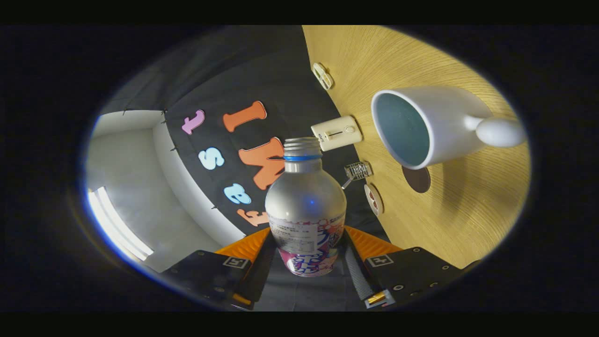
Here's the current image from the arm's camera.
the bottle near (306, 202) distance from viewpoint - 9 centimetres
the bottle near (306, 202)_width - 6 centimetres
